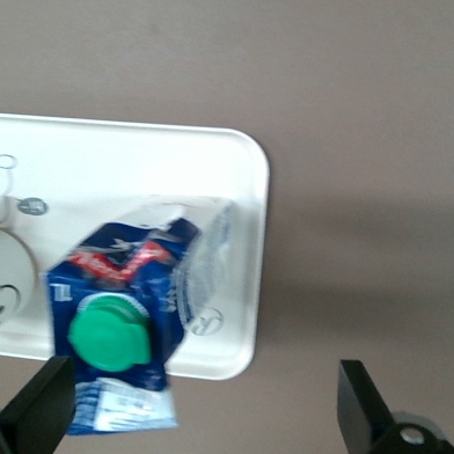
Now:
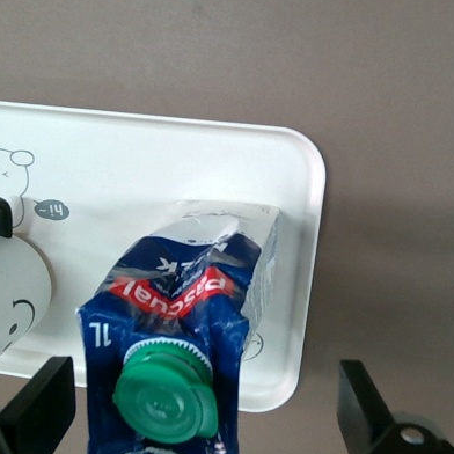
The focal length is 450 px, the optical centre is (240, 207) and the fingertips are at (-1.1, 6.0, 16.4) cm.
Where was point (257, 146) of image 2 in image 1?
[209, 146]
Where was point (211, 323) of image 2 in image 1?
[144, 280]
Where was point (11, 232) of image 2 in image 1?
out of view
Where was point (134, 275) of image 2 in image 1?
[92, 250]
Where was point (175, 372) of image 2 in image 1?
[117, 316]
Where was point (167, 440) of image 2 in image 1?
[112, 369]
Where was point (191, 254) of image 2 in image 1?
[142, 235]
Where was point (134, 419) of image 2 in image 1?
[87, 354]
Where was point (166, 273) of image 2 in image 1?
[119, 250]
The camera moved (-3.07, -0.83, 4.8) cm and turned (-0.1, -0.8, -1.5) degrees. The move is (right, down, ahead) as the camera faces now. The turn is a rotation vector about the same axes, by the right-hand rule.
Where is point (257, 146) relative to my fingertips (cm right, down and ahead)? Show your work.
Same point in image 1: (209, 146)
Lens distortion: small
Corrected for the turn = (209, 146) rotated by (0.1, 0.8, 1.5) degrees = (217, 145)
Shift in x = 217 - 257 = -40 px
Pixels from centre = 217 - 240 = -23 px
Depth = (focal length × move right - pixels from centre × move ahead) / shift = (450 × (-3.07) - (-23) × 4.8) / (-40) = (-1381.5 - (-110.4)) / (-40) = -1271.1 / (-40) = 31.8 cm
Right of the camera = (x - centre x) × depth / focal length = (257 - 240) × 31.8 / 450 = 1.2 cm
Down from the camera = (y - centre y) × depth / focal length = (146 - 207) × 31.8 / 450 = -4.3 cm
From the fingertips = (right, down, depth) - fingertips = (1.2, -4.3, 31.8) - (-1.1, 6.0, 16.4) = (2.3, -10.3, 15.4) cm
Between the fingers? no
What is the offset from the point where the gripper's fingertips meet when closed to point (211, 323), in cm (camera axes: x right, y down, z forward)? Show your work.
Same point in image 1: (144, 280)
Lens distortion: small
Corrected for the turn = (144, 280) rotated by (0.1, 0.8, 1.5) degrees = (149, 277)
Shift in x = 149 - 211 = -62 px
Pixels from centre = 149 - 240 = -91 px
Depth = (focal length × move right - pixels from centre × move ahead) / shift = (450 × (-3.07) - (-91) × 4.8) / (-62) = (-1381.5 - (-436.8)) / (-62) = -944.7 / (-62) = 15.2 cm
Right of the camera = (x - centre x) × depth / focal length = (211 - 240) × 15.2 / 450 = -1.0 cm
Down from the camera = (y - centre y) × depth / focal length = (323 - 207) × 15.2 / 450 = 3.9 cm
From the fingertips = (right, down, depth) - fingertips = (-1.0, 3.9, 15.2) - (-1.1, 6.0, 16.4) = (0.1, -2.1, -1.2) cm
Between the fingers? no
